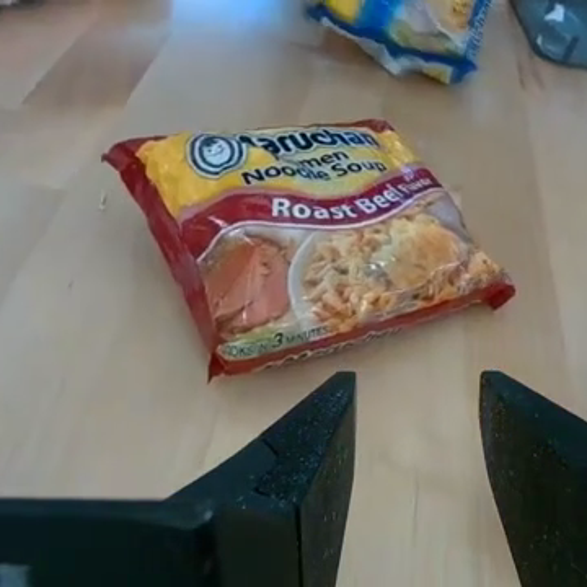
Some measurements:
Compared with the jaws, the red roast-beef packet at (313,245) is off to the left.
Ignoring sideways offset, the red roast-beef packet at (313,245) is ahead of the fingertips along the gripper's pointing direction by 4 inches.
